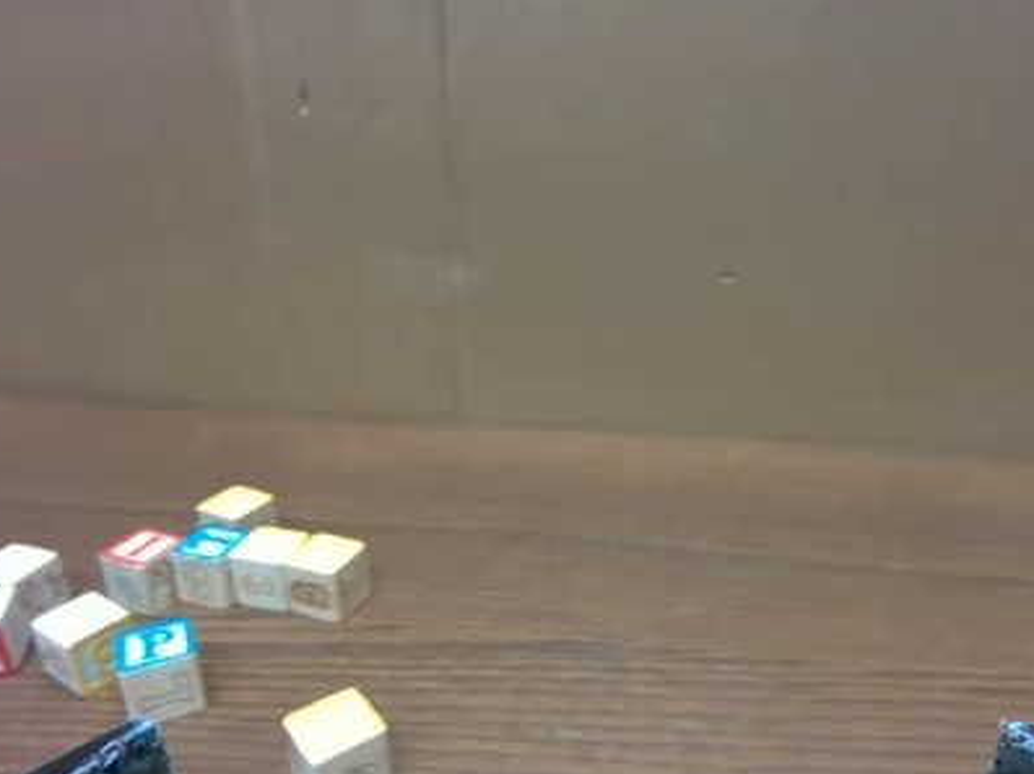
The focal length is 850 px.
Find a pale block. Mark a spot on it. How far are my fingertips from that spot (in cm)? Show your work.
Where the fingertips would meet: pixel (572, 768), depth ≈ 9.5 cm
Pale block: pixel (76, 629), depth ≈ 36.6 cm
Ahead = object depth - fingertip depth = 36.6 - 9.5 = 27.1 cm
Right of the fingertips ≈ -21.7 cm
Down from the fingertips ≈ 4.0 cm
Total distance = √(ahead² + right² + down²) = √(27.1² + (-21.7)² + 4.0²) = 34.9 cm
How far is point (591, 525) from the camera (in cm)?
51.1
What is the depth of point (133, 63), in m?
0.569
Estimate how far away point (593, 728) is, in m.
0.358
